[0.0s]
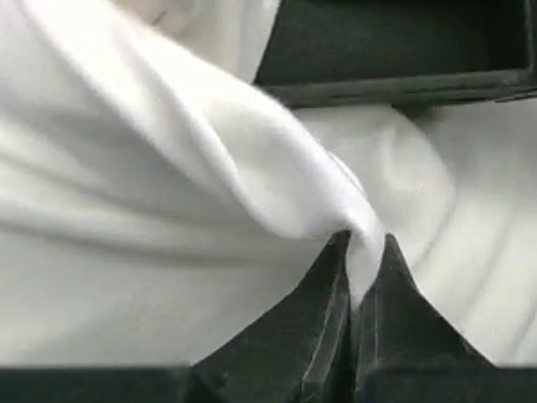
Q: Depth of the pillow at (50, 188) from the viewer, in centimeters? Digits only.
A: 16.8
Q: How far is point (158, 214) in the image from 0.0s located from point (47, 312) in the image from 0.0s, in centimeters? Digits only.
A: 3.4
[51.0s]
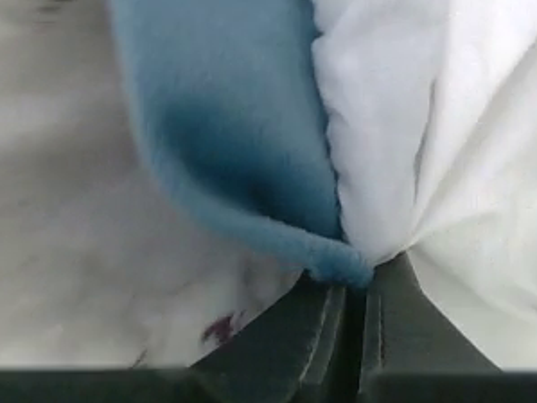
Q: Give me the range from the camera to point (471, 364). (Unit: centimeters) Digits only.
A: 7.8
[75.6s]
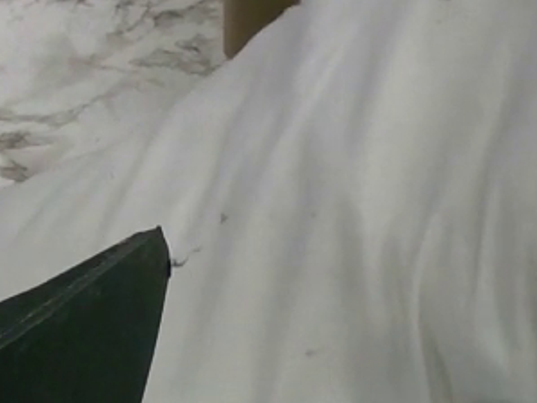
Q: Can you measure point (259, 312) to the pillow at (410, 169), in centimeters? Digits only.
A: 9.2
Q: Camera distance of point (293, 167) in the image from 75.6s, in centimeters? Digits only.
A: 30.1
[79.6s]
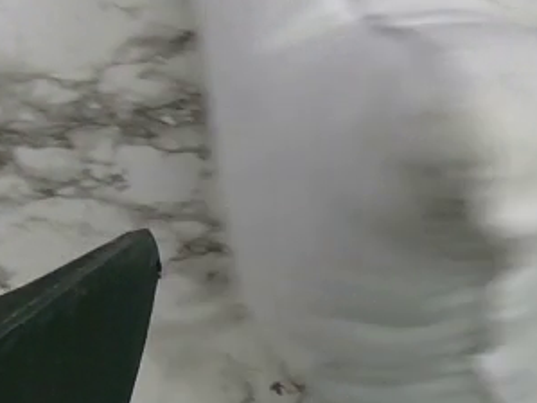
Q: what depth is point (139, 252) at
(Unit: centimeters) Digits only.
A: 14.6
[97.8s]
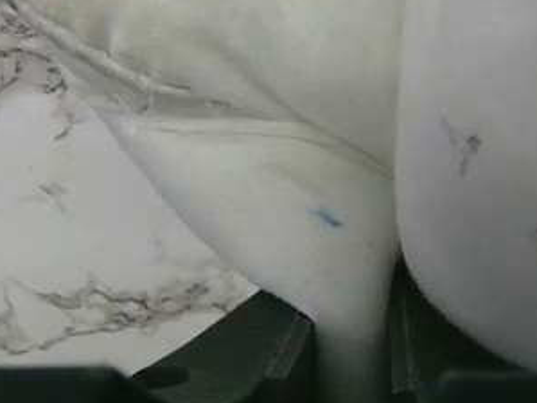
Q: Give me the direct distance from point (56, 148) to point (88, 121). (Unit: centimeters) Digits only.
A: 2.1
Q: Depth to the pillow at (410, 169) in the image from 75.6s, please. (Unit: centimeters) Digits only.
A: 26.7
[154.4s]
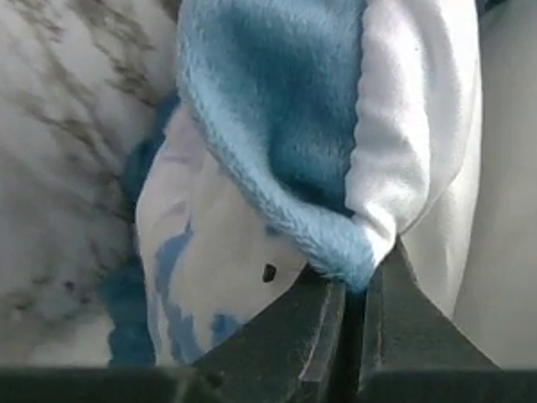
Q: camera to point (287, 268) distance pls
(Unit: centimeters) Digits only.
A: 12.6
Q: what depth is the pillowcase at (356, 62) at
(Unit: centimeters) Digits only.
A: 13.4
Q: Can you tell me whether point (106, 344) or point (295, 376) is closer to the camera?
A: point (295, 376)
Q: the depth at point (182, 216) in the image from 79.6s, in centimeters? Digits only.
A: 48.8
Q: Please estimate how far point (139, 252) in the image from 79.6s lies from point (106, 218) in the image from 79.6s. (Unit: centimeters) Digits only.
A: 33.2
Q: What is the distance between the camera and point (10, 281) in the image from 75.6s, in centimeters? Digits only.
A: 35.4
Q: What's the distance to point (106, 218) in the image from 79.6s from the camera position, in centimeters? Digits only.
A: 47.0
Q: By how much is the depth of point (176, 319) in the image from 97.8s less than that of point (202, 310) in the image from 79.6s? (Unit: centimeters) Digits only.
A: 14.3
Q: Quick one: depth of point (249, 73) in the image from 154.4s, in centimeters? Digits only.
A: 13.7
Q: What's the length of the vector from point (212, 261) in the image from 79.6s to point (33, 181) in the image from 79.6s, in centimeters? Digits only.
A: 12.1
